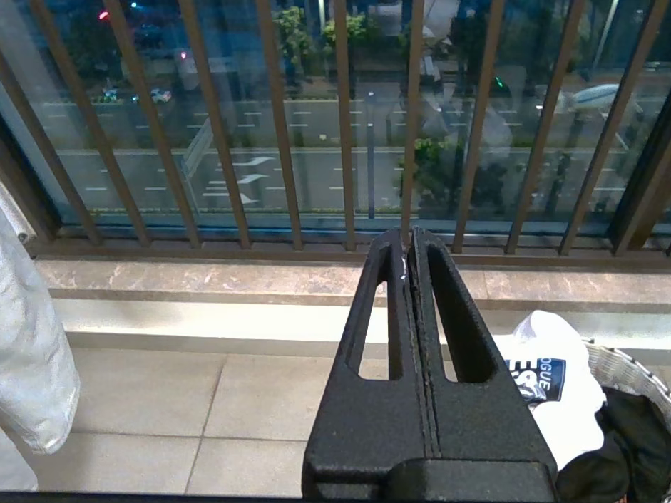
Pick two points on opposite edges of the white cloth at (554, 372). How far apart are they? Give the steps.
True size ≈ 25.4 cm
Endpoints: (526, 317), (593, 449)
Apparent size = √((593 − 526)² + (449 − 317)²) = 148 px
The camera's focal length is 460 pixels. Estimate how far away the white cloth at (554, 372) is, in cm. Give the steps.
Distance from the camera = focal length × true size / apparent size = 460 × 25.4 / 148 = 78.9 cm
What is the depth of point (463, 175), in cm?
98.1
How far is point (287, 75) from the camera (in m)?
0.845
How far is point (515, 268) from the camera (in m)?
1.127
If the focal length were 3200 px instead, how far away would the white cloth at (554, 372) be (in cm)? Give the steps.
Distance from the camera = focal length × true size / apparent size = 3200 × 25.4 / 148 = 549.2 cm
